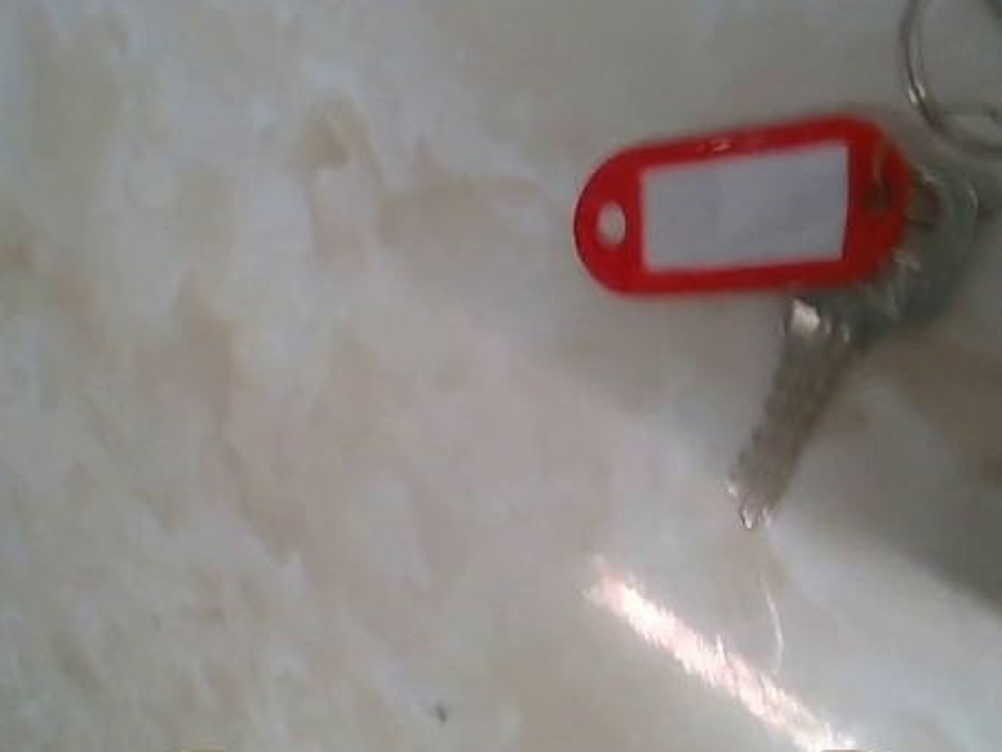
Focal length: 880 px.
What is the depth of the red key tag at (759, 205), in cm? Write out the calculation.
Actual size: about 4.8 cm
Opposite edges: (576, 218), (907, 196)
Apparent size = sqrt((907 - 576)^2 + (218 - 196)^2) = 332 px
Depth = focal length * actual size / apparent size = 880 * 4.8 / 332 = 12.7 cm
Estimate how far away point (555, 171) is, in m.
0.138
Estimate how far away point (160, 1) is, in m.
0.180
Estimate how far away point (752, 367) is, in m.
0.125
